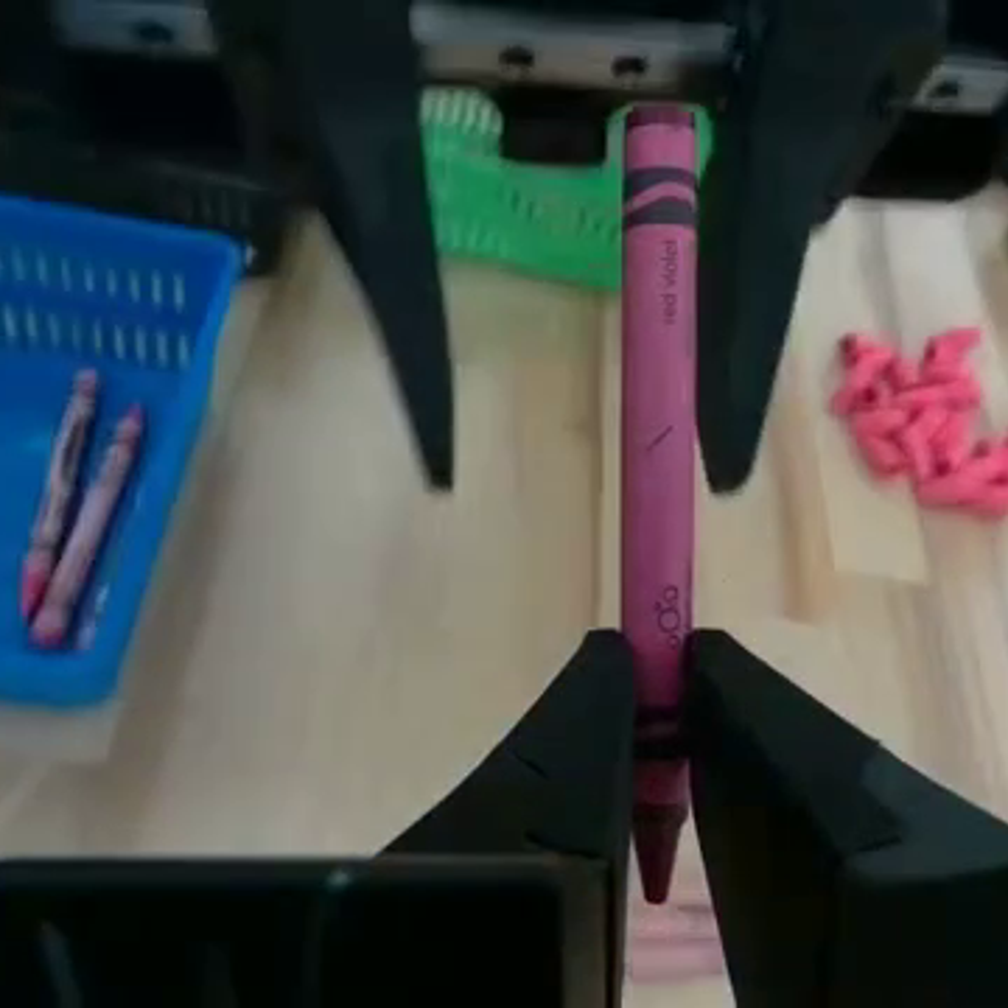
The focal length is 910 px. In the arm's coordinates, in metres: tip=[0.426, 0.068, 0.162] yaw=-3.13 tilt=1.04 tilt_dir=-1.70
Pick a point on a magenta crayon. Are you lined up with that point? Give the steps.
Magenta crayon: at (659, 452)
Spot straight below the gripper: (672, 663)
Gap right in the picture ≈ -0.008 m
Gap up in the picture ≈ 0.012 m
Picture right, in the arm's axes = (cos(yaw), sin(yaw)) = (cos(-3.13), sin(-3.13)) = (-1.000, -0.012)
Picture up, in the arm's axes = (-sin(yaw), cos(yaw)) = (0.012, -1.000)
Move = gap right * picture right + gap up * picture up = -0.008 * (-1.000, -0.012) + 0.012 * (0.012, -1.000) = (0.008, -0.012) m
New position = tip + move = (0.426, 0.068) + (0.008, -0.012) = (0.434, 0.056) m
Distance to move = sqrt(0.008^2 + (-0.012)^2) = 0.014 m
Lined up (within 0.02 m)? 0.014 < 0.02, so yes
